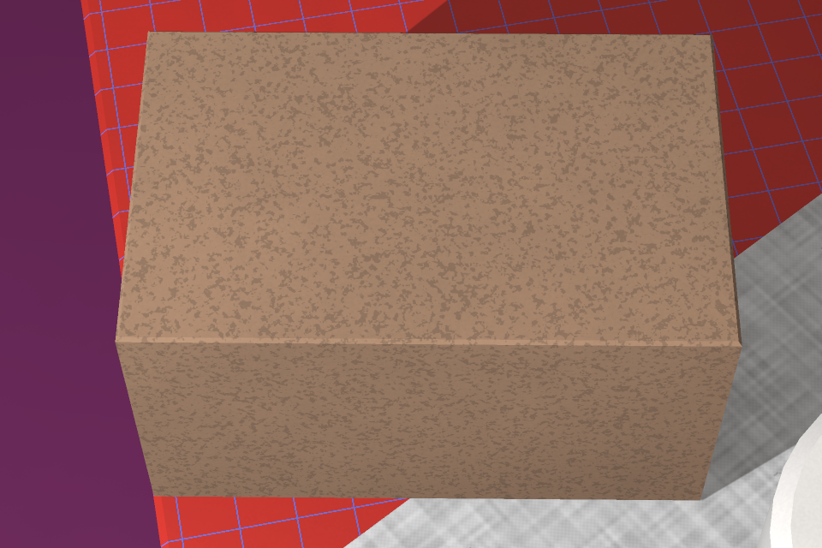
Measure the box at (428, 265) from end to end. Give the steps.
Physical size ≈ 13.3 cm
Endpoints: (124, 264), (734, 267)
Size in the image = √((734 − 124)² + (267 − 264)²) = 610 px
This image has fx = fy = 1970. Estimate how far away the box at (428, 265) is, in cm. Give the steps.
Depth = focal length × physical size / size in the image = 1970 × 13.3 / 610 = 43.0 cm
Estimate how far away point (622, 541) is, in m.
0.475
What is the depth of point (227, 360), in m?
0.425
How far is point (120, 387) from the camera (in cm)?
121.2
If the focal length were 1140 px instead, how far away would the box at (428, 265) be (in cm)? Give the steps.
Depth = focal length × physical size / size in the image = 1140 × 13.3 / 610 = 24.9 cm
